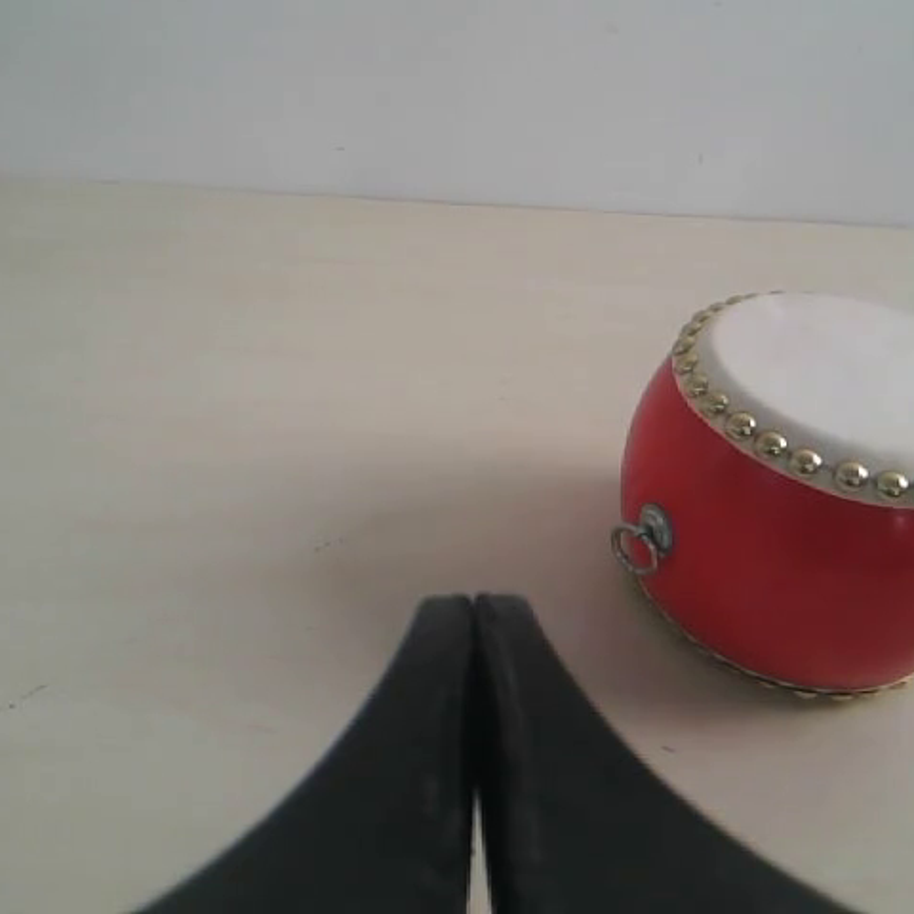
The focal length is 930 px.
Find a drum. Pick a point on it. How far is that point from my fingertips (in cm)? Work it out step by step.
Where the fingertips would meet: at (476, 662), depth ≈ 12.0 cm
Drum: at (833, 461), depth ≈ 28.0 cm
Ahead = object depth − fingertip depth = 28.0 − 12.0 = 16.0 cm
Right of the fingertips ≈ 10.8 cm
Down from the fingertips ≈ -1.7 cm
Total distance = √(ahead² + right² + down²) = √(16.0² + 10.8² + (-1.7)²) = 19.4 cm
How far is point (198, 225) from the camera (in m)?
0.61
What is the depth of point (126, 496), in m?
0.39
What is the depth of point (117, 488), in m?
0.40
